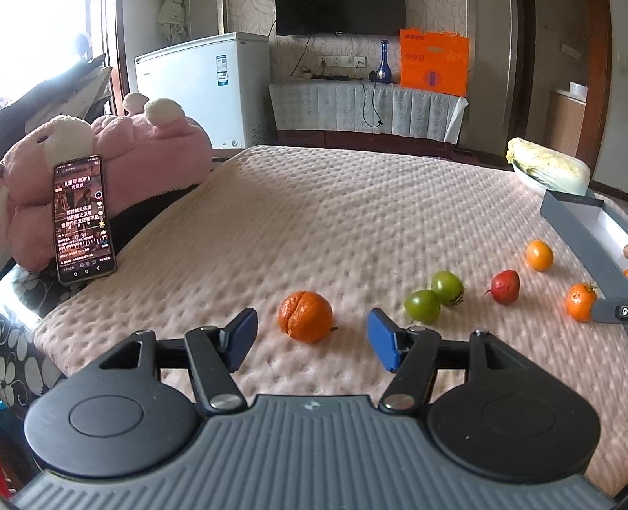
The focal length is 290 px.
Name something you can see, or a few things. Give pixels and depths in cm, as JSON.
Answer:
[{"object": "wrinkled orange", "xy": [305, 316], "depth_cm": 20.2}, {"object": "small orange", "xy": [540, 255], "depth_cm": 25.4}, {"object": "phone", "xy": [83, 218], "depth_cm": 27.3}, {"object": "red fruit", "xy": [505, 286], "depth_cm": 22.0}, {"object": "pink plush toy", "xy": [130, 157], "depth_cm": 32.6}, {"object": "white freezer", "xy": [204, 86], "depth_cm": 153.6}]

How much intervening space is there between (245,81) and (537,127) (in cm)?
331.1

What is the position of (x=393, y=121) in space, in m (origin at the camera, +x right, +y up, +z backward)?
(0.495, 0.766, -1.641)

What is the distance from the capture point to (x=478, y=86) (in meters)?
1.64

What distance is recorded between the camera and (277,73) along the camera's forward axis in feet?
6.53

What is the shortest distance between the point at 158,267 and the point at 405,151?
174.7 centimetres

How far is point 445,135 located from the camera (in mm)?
1595

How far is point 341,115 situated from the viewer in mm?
1709

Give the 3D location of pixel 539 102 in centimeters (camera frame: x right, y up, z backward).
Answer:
(269.5, 170.2, -237.5)

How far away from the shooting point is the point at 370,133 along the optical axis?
1.72 m

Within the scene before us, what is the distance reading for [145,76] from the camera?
1517 mm

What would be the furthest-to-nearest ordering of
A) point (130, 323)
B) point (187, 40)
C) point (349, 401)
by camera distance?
point (187, 40) → point (130, 323) → point (349, 401)

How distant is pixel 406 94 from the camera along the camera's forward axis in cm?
151.0

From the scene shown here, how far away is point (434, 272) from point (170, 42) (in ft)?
8.59

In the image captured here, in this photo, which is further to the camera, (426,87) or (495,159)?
(495,159)

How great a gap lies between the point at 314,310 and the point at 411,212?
231mm

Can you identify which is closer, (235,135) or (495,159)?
(235,135)

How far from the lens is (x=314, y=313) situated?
0.20m
